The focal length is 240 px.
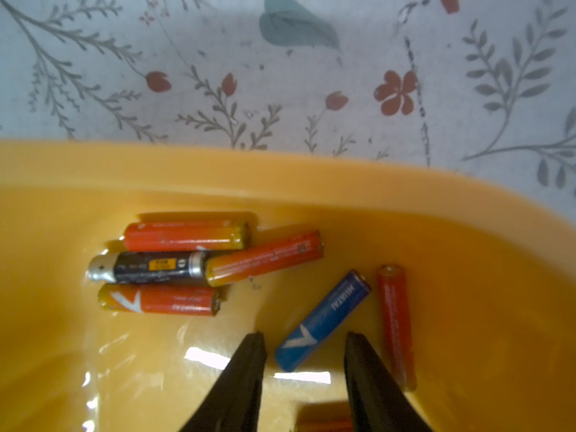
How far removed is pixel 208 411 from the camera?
0.206 feet

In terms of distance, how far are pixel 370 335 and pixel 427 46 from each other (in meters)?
0.11

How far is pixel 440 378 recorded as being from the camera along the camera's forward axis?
0.308ft

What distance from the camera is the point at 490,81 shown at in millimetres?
87

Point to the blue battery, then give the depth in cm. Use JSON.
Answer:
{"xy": [322, 321], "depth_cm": 9.3}

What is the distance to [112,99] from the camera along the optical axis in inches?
3.95

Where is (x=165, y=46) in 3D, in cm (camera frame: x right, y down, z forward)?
(-4.8, -6.2, 9.7)

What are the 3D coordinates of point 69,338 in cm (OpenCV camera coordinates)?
(-8.5, 4.5, 10.1)

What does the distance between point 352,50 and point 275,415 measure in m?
0.14

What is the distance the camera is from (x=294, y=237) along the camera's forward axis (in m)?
0.09

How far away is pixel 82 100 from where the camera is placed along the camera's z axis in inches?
4.00

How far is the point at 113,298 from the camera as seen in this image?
0.307 ft

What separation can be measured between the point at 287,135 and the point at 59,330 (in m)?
0.11

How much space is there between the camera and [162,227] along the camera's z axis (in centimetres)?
9.3

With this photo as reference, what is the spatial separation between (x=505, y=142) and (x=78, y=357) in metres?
0.19
